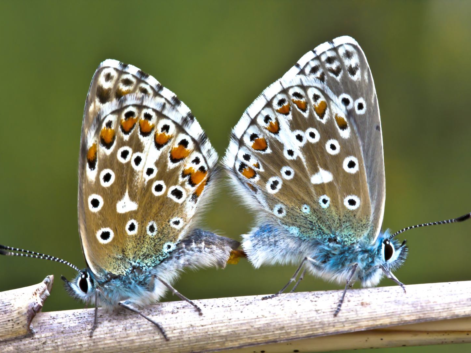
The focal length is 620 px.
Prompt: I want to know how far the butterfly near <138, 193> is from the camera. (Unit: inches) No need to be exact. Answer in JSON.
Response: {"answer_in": 2}

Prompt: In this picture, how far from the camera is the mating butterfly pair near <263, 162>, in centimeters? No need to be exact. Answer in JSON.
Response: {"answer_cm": 5}

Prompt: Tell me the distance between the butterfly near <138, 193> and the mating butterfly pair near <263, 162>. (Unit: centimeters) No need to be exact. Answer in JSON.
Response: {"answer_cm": 1}

